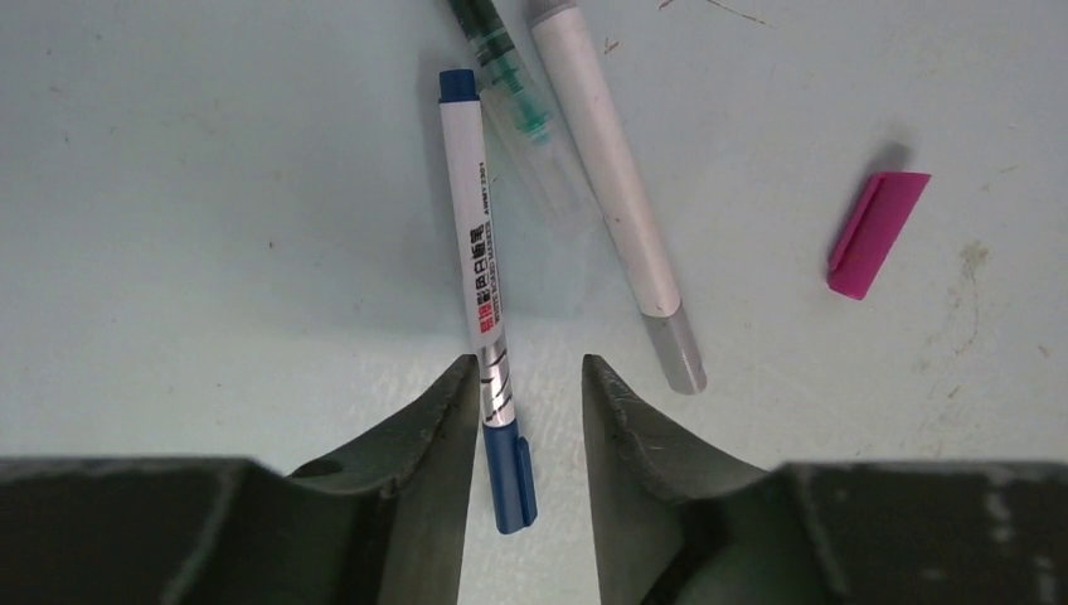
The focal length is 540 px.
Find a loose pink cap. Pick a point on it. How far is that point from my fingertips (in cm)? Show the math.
Where the fingertips would meet: pixel (528, 368), depth ~ 14.9 cm
Loose pink cap: pixel (878, 235), depth ~ 16.5 cm
Forward = object depth - fingertip depth = 16.5 - 14.9 = 1.6 cm
Right of the fingertips ~ 10.7 cm
Down from the fingertips ~ -3.9 cm
Straight-line distance = sqrt(forward**2 + right**2 + down**2) = sqrt(1.6**2 + 10.7**2 + (-3.9)**2) = 11.5 cm
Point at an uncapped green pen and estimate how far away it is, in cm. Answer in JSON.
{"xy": [504, 76], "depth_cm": 13.7}
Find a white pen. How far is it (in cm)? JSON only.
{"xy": [482, 265], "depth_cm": 14.8}
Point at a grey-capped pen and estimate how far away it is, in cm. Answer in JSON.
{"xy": [611, 189], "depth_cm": 14.9}
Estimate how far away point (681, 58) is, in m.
0.148
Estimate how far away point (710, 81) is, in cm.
15.1
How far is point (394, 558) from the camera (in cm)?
6.3
